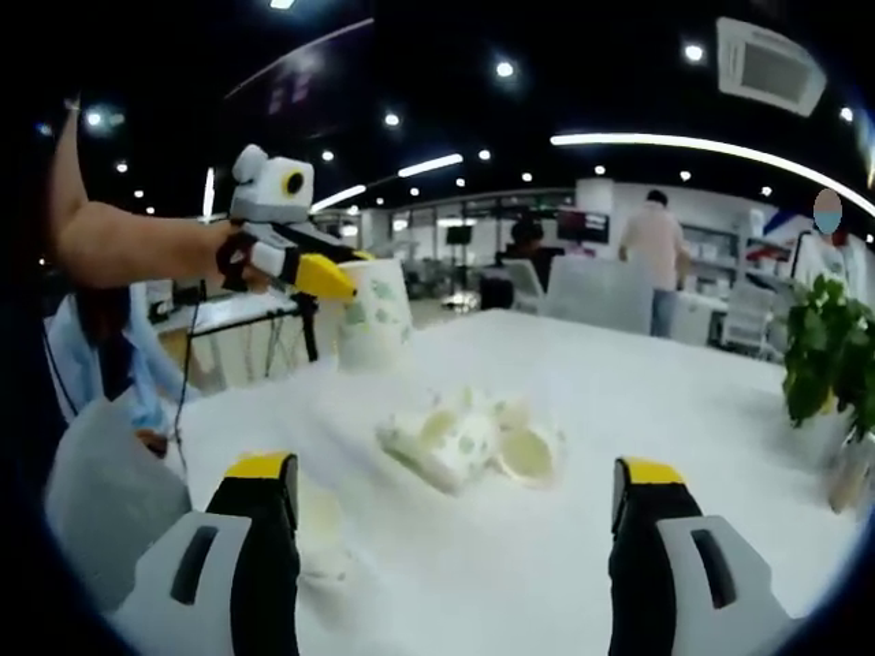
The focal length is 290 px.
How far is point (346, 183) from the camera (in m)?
5.16
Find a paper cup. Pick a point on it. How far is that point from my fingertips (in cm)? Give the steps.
Where the fingertips would meet: pixel (476, 450), depth ≈ 12.8 cm
Paper cup: pixel (375, 328), depth ≈ 20.6 cm
Ahead = object depth − fingertip depth = 20.6 − 12.8 = 7.8 cm
Right of the fingertips ≈ -6.7 cm
Down from the fingertips ≈ -5.8 cm
Total distance = √(ahead² + right² + down²) = √(7.8² + (-6.7)² + (-5.8)²) = 11.8 cm
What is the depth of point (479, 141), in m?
3.70
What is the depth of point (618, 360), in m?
0.68
